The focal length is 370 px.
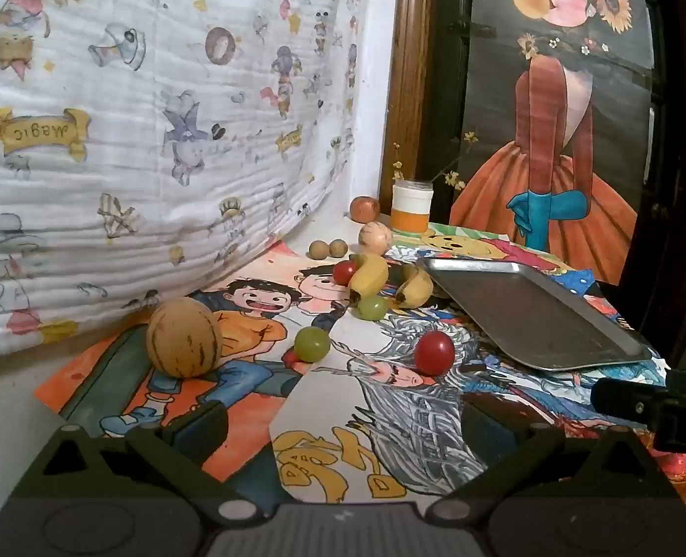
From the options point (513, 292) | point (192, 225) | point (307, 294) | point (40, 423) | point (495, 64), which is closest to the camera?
point (40, 423)

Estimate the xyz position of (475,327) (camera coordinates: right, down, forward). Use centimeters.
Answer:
(13.3, 4.7, 34.8)

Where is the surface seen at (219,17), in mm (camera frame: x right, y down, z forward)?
(-99, -216, 230)

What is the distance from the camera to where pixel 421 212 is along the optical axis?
720 mm

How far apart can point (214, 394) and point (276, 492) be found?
86 millimetres

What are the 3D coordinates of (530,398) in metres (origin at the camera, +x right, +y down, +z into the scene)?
(0.134, 0.082, 0.225)

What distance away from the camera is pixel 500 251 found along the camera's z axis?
68.0 cm

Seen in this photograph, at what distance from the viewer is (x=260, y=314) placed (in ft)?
1.055

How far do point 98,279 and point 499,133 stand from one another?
100.8 cm

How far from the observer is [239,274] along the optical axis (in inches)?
15.35

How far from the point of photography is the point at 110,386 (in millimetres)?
192

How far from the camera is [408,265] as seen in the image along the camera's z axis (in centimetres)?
43.6

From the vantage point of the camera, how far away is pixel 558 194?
35.71 inches

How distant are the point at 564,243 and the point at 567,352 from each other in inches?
31.10

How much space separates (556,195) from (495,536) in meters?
1.083

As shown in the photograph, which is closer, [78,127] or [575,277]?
[78,127]

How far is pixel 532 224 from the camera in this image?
3.134 feet

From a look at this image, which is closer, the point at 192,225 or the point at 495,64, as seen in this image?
the point at 192,225

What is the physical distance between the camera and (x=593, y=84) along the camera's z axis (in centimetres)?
77.1

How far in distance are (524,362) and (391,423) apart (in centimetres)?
13.3

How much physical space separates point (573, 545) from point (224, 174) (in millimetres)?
333

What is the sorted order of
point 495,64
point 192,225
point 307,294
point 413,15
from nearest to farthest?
1. point 192,225
2. point 307,294
3. point 413,15
4. point 495,64

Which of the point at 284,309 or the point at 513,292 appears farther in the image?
the point at 513,292
